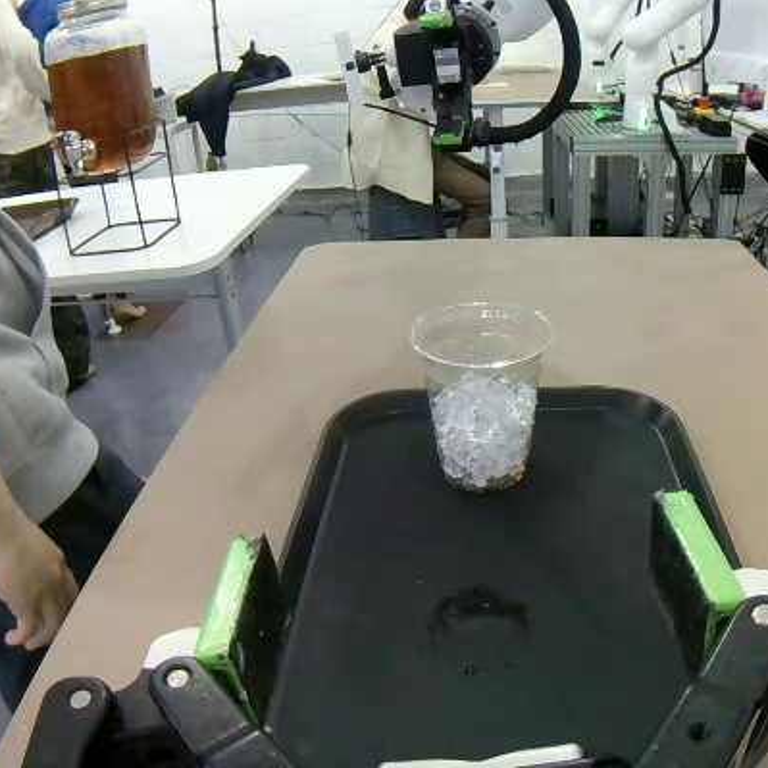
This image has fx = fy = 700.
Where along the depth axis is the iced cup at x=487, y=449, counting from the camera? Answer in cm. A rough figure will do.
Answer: Roughly 43 cm.
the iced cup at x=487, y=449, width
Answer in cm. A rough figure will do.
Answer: It's about 7 cm across.
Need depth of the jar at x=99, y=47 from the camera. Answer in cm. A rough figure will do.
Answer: It's about 83 cm away.
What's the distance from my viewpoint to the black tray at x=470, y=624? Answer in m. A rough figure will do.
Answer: I'd estimate 0.36 m.
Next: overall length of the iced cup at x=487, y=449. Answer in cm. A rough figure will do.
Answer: around 12 cm
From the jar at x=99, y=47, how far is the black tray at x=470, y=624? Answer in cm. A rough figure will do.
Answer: Around 88 cm, point to point.
